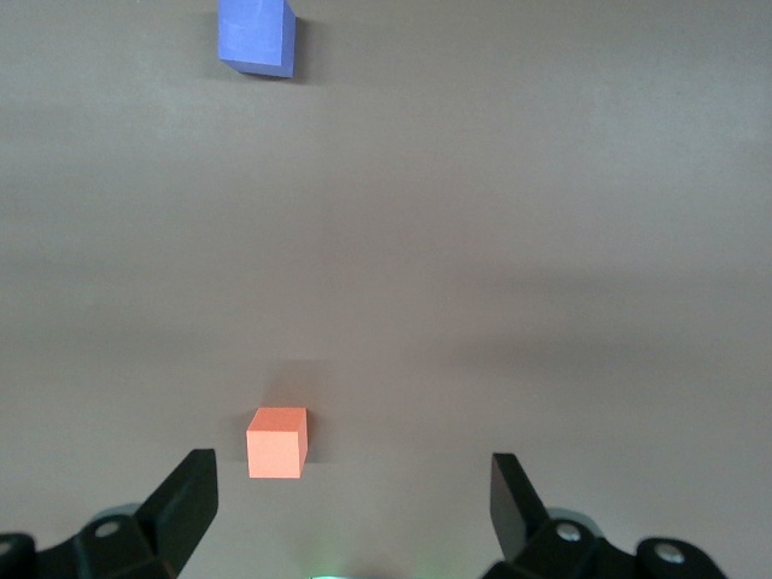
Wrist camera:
Question: If the robot collected items in top-down order as shown in the photo, which of the blue block seen at <256, 27> or the orange block seen at <278, 433> would be collected later?
Options: the orange block | the blue block
Answer: the orange block

Question: In a list sorted by increasing x-coordinate, would an object exactly at the image centre come before or after the blue block seen at <256, 27>?
Options: before | after
Answer: after

Question: Counting pixel rows from the top of the image, which of the orange block seen at <278, 433> or the blue block seen at <256, 27> has the higher row index?
Options: the blue block | the orange block
Answer: the orange block

Question: To centre the blue block seen at <256, 27> in view, should the wrist camera pan left or right?
Options: left | right
Answer: left

